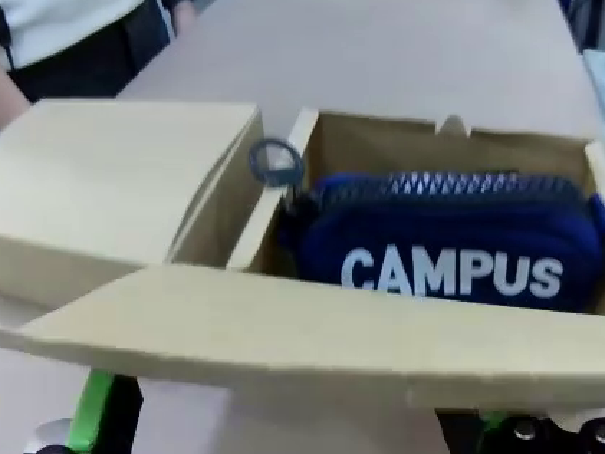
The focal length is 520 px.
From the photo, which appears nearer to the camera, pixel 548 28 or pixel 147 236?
pixel 147 236

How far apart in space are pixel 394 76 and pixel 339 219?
1.126 feet

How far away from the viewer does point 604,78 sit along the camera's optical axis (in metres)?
0.81

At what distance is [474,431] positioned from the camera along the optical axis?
0.354 ft

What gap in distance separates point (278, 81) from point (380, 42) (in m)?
0.17

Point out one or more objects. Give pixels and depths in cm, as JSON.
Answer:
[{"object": "pencil case", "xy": [449, 260], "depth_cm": 33.4}]

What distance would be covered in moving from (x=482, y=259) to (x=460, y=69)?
0.37 meters

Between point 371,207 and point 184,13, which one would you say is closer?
point 371,207

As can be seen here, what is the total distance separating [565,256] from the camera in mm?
300

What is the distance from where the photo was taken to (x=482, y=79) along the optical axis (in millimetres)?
595

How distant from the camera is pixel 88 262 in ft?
1.05

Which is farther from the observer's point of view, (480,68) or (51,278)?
(480,68)

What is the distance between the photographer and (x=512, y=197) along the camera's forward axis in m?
0.30

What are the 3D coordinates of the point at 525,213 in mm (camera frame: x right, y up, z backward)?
(138, 8, -302)

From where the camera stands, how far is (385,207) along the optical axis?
325mm

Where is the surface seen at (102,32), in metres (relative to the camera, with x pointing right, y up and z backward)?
(-0.302, 0.300, -0.721)

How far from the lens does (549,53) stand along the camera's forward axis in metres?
0.64

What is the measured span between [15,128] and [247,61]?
337 mm
